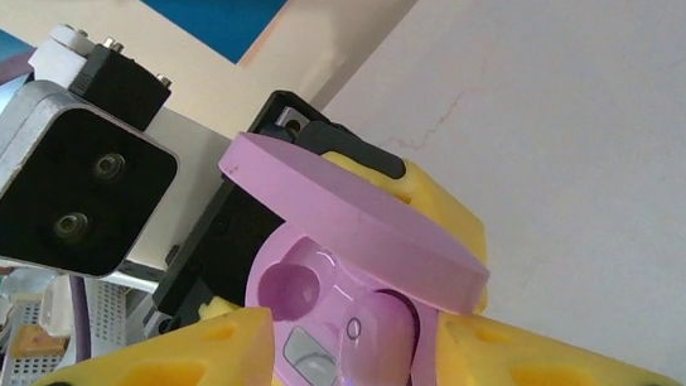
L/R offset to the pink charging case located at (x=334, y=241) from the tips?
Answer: The lateral offset of the pink charging case from the gripper fingertips is 0.3 cm to the left.
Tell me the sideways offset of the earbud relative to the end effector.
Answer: The TCP must translate sideways to align with the earbud, by 0.4 cm to the right.
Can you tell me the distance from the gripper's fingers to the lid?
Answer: The lid is located 3.1 cm from the end effector's fingertips.
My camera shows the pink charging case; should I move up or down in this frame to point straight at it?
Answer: Going by the hand-eye camera, the hand must shift toward the pink charging case up.
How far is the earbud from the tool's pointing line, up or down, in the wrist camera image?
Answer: The vertical component of the earbud's offset from the gripper axis, in the wrist image, is 0.5 cm down.
